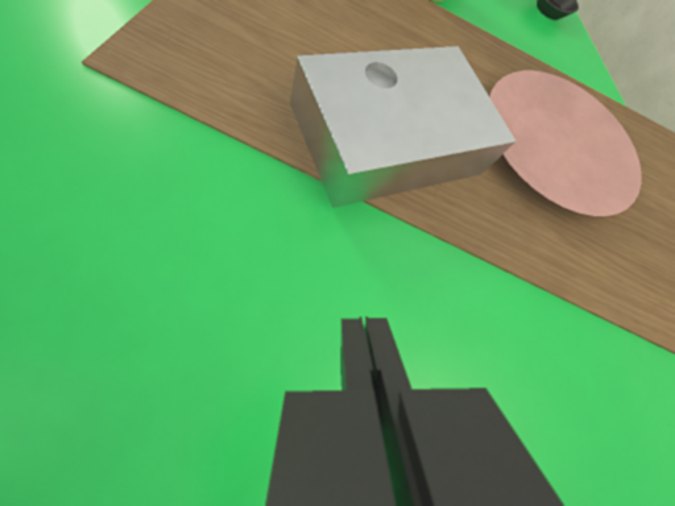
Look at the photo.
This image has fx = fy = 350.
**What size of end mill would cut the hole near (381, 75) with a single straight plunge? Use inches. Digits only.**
1.0

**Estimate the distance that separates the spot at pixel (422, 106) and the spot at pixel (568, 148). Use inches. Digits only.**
7.3

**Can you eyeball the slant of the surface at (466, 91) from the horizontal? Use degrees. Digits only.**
0

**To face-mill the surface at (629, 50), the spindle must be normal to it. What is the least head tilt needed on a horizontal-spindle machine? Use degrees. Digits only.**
0

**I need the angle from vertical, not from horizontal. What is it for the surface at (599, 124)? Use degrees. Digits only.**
69

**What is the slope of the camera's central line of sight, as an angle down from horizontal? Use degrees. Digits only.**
64

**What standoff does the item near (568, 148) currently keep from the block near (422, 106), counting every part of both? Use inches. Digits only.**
0.5

